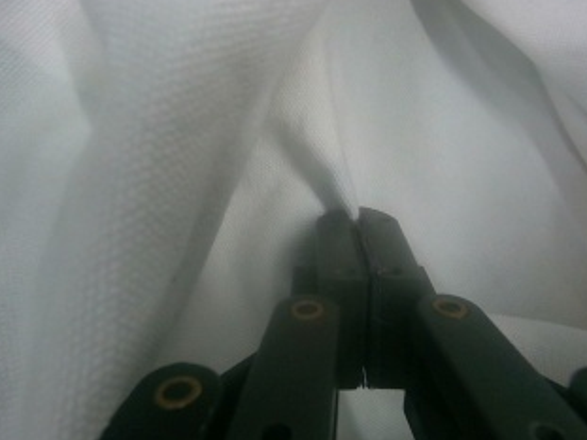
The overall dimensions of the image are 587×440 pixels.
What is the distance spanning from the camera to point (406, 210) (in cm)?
11.4

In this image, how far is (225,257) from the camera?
0.099 m

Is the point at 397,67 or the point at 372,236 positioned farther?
the point at 397,67

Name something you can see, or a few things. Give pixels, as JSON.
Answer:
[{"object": "white fabric", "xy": [201, 136]}]

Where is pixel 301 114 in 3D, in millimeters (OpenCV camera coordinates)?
(2, -27, 106)

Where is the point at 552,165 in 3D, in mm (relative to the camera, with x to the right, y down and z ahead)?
(84, -18, 127)

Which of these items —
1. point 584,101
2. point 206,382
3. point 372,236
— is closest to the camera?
point 206,382

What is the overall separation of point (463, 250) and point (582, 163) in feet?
0.180

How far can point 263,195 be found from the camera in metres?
0.105

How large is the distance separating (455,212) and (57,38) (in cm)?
11.4

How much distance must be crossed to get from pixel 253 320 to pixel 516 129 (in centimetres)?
10.2

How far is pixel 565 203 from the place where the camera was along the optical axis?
0.123m

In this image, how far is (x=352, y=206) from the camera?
0.350 ft

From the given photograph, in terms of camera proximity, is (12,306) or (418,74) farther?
(418,74)

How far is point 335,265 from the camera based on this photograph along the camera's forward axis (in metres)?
0.082

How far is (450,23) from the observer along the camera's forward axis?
0.127 metres

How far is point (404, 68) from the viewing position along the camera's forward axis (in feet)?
0.414

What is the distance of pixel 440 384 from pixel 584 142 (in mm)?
107
